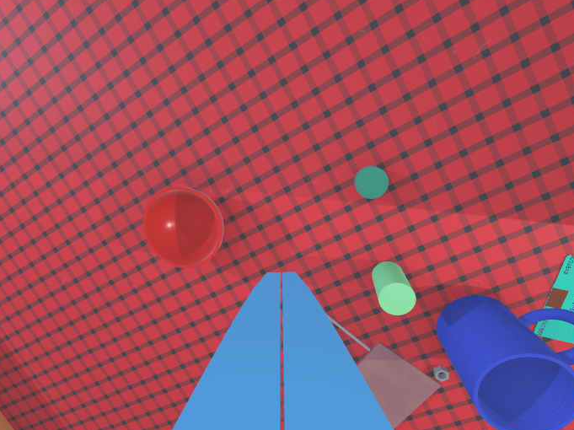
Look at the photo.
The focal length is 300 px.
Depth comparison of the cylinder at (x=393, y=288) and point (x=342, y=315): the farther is point (x=342, y=315).
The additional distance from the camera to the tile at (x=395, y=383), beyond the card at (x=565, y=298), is 1.8 in.
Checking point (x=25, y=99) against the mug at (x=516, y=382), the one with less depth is the mug at (x=516, y=382).
